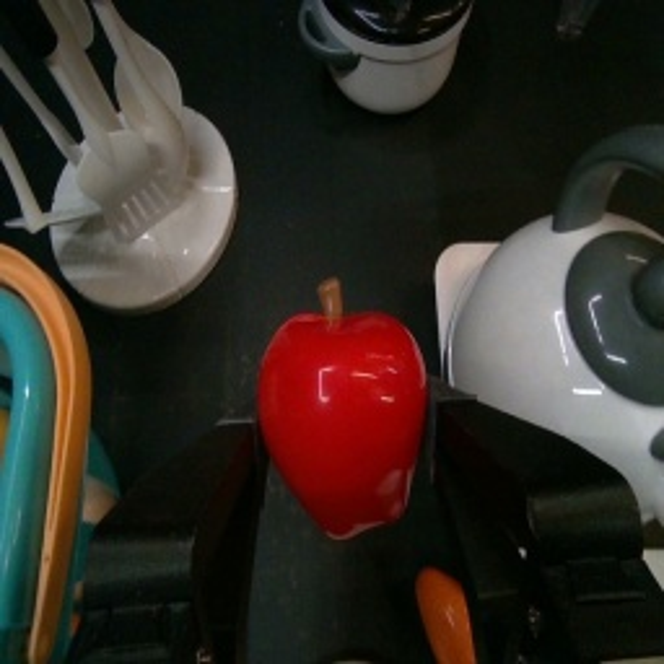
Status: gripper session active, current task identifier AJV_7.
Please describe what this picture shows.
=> A black gripper holds a shiny red apple-shaped object above a dark surface, surrounded by a white kettle with a grey handle, a white lidded pot, a stand of pale utensils and a teal and orange object.
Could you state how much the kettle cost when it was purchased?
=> The price of the kettle cannot be determined from the photo.
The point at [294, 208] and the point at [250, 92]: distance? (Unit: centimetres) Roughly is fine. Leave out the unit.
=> 9
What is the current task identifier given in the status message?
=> The current task identifier is AJV_7.
